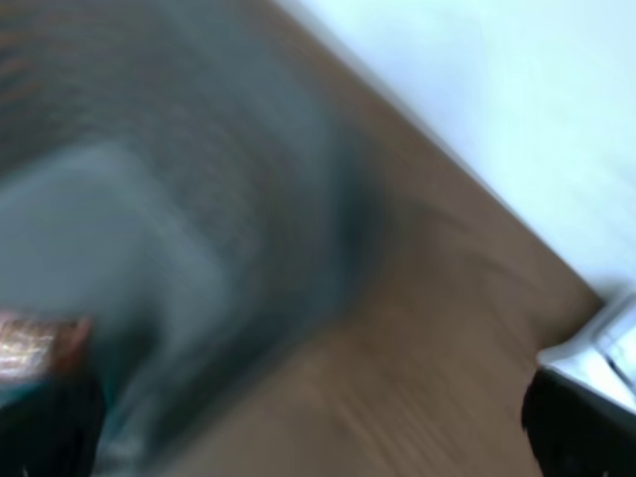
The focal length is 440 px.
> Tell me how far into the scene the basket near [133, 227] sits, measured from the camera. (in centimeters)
43.0 cm.
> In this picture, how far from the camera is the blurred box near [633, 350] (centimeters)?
46.4 cm.
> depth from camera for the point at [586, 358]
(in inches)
18.2 in.
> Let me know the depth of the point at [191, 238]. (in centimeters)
44.8 cm.
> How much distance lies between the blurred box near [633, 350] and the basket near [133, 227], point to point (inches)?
21.1 in.
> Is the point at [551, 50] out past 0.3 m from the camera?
Yes.
